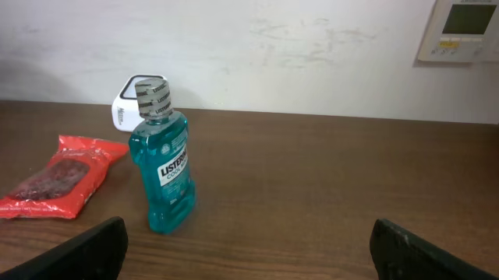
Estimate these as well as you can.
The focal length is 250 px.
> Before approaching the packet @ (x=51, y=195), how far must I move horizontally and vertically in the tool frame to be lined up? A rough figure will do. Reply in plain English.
The gripper should go 24 cm left and 12 cm down.
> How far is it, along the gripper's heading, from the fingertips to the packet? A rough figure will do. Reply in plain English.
I'd say 18 cm.
